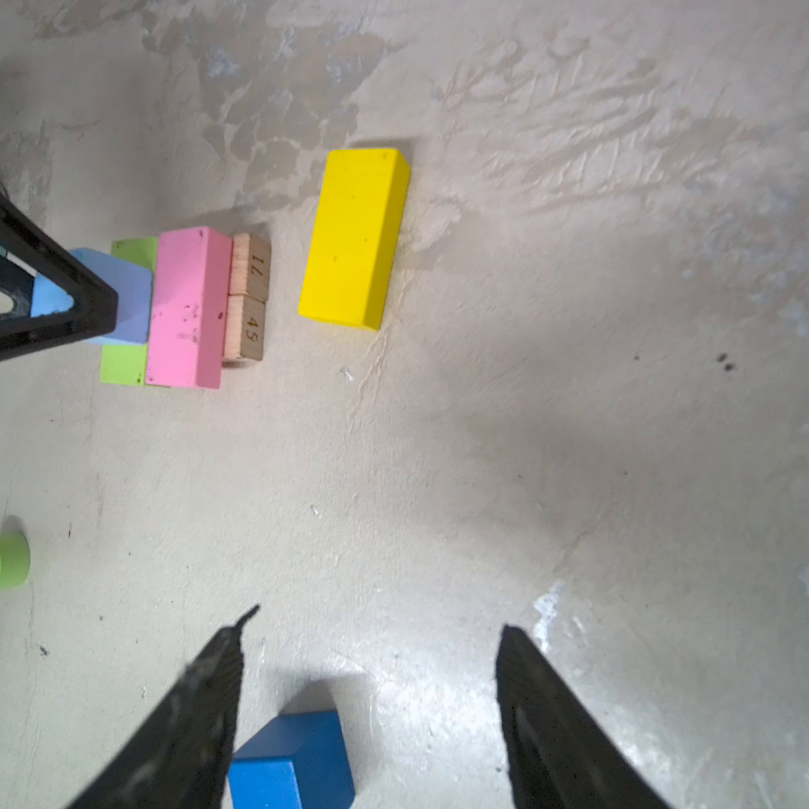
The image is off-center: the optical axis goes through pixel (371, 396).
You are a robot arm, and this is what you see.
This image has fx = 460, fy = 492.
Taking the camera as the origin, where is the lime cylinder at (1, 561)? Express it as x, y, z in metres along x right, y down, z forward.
(-0.206, 0.085, 0.255)

